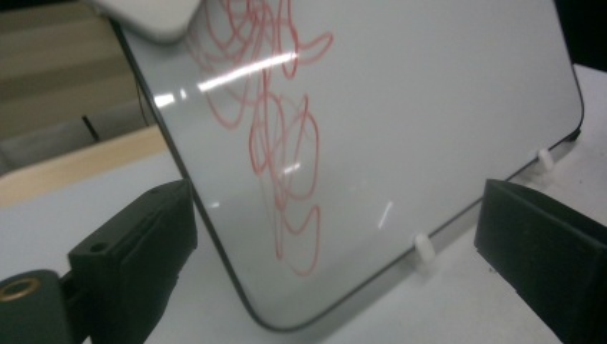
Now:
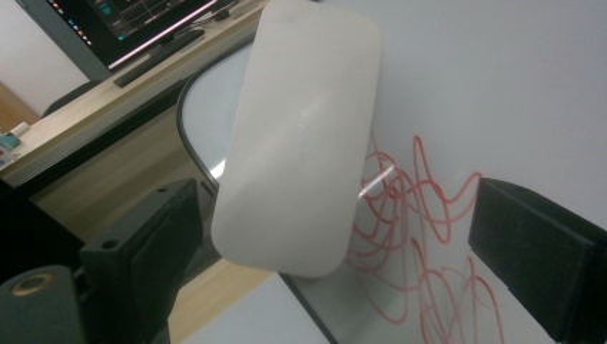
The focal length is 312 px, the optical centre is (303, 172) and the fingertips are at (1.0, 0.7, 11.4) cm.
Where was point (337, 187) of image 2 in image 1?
out of view
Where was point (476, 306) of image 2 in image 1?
[301, 136]
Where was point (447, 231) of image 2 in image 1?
[293, 69]
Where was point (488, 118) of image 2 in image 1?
out of view
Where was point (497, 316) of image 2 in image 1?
[317, 150]
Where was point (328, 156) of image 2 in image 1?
out of view
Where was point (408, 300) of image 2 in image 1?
[244, 111]
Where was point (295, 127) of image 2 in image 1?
out of view
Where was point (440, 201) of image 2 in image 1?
[293, 43]
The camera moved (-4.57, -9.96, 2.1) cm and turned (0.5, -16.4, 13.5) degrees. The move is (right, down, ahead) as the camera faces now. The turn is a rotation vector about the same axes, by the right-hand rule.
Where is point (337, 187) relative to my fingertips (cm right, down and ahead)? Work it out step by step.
In image 1: out of view, so can't triangulate
Depth ≈ 16.0 cm
Right of the camera = (x - centre x) × depth / focal length = (337 - 303) × 16.0 / 312 = 1.7 cm
Down from the camera = (y - centre y) × depth / focal length = (187 - 172) × 16.0 / 312 = 0.8 cm
From the fingertips = (right, down, depth) - fingertips = (1.7, 0.8, 16.0) - (1.0, 0.7, 11.4) = (0.7, 0.1, 4.6) cm
Between the fingers? no
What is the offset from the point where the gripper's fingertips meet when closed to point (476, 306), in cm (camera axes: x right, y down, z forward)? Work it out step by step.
In image 1: (301, 136)
Lens distortion: small
With the camera's turn undone = (301, 136) rotated by (-0.5, 16.4, -13.5) degrees = (383, 128)
Shift in y = 128 - 306 = -178 px
Pixels from centre = 128 - 172 = -44 px
Depth = (focal length × move down - pixels from centre × move ahead) / shift = (312 × (-9.96) - (-44) × 2.1) / (-178) = (-3107.52 - (-92.4)) / (-178) = -3015.12 / (-178) = 16.9 cm
Right of the camera = (x - centre x) × depth / focal length = (476 - 303) × 16.9 / 312 = 9.4 cm
Down from the camera = (y - centre y) × depth / focal length = (306 - 172) × 16.9 / 312 = 7.3 cm
From the fingertips = (right, down, depth) - fingertips = (9.4, 7.3, 16.9) - (1.0, 0.7, 11.4) = (8.4, 6.6, 5.5) cm
Between the fingers? no
